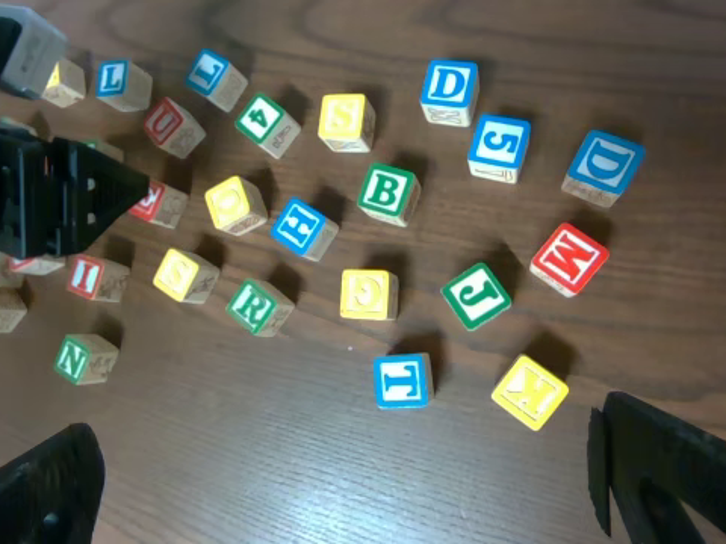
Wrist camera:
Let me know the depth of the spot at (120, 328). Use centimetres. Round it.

39

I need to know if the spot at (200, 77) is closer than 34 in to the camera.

yes

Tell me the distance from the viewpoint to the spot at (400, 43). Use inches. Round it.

14

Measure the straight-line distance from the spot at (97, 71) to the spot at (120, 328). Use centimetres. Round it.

21

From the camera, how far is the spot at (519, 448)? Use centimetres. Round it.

30

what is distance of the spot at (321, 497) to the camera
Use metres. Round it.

0.33

